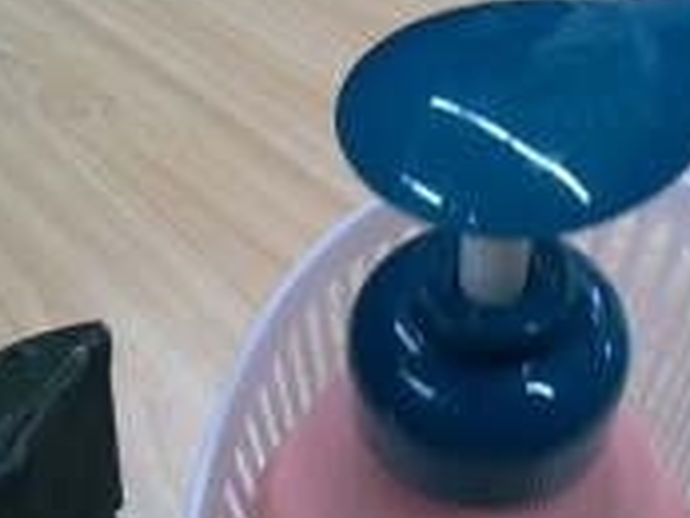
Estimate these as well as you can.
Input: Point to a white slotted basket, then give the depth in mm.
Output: [261, 440], 157mm
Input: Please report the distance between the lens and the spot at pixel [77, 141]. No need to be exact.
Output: 345mm.
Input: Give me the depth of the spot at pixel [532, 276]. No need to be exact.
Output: 114mm.
